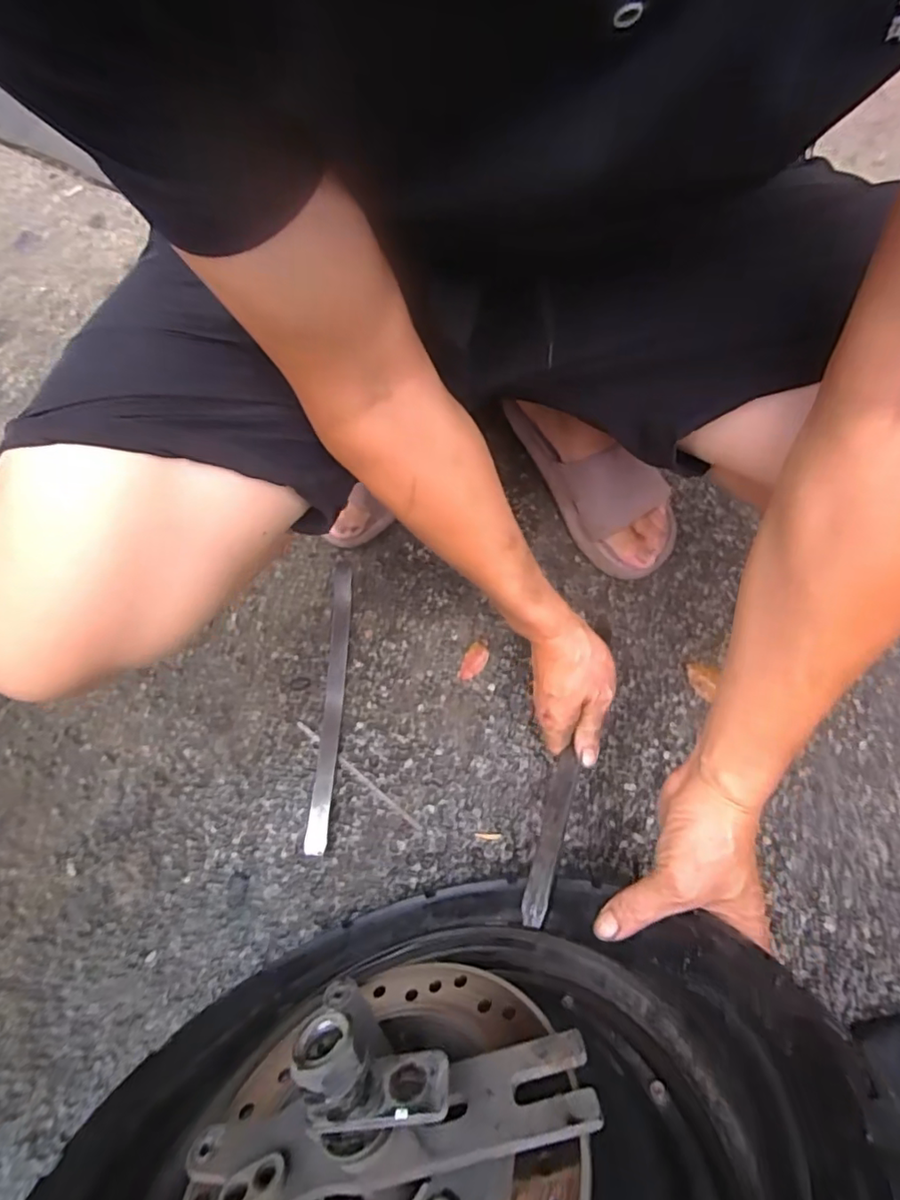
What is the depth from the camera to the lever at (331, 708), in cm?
55.9
